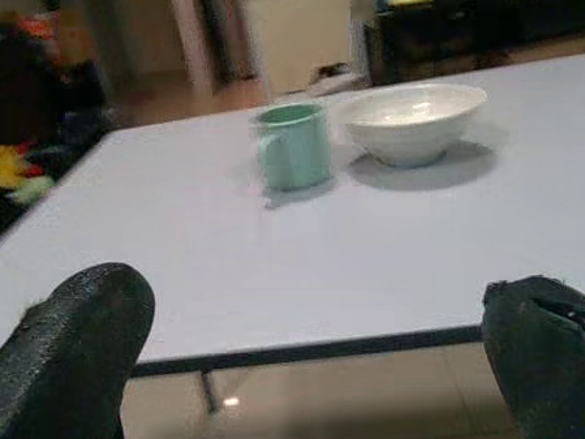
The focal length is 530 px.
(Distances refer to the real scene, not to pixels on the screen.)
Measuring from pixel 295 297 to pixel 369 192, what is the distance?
18.5 centimetres

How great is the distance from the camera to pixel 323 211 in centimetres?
51.0

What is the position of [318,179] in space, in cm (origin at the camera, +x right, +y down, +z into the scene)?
(2.8, -4.1, 56.9)

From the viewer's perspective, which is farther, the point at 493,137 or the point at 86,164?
the point at 86,164

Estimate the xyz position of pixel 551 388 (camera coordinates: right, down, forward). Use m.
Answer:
(0.038, 0.025, 0.079)

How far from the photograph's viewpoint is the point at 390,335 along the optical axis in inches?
13.00

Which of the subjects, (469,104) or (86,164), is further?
(86,164)

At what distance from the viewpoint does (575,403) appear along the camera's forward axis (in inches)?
2.87

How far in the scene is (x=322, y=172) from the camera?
571 mm

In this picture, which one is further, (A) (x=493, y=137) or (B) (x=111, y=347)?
(A) (x=493, y=137)

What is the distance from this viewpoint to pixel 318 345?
0.335 metres

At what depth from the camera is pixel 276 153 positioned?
21.51 inches

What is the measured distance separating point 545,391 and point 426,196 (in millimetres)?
438

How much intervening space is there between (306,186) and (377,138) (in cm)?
8.7

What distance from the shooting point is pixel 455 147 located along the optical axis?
0.607 metres

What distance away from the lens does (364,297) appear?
1.220ft

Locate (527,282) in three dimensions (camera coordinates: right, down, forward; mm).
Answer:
(40, 11, 92)

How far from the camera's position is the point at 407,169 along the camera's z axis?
570 mm

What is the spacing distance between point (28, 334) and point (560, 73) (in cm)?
92.3

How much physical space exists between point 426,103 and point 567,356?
59.3 centimetres

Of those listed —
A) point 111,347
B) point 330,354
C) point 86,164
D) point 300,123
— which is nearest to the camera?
point 111,347

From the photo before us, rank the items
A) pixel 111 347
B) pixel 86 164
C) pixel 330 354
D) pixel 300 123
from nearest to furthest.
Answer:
pixel 111 347, pixel 330 354, pixel 300 123, pixel 86 164

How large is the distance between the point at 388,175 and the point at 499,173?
0.107 metres
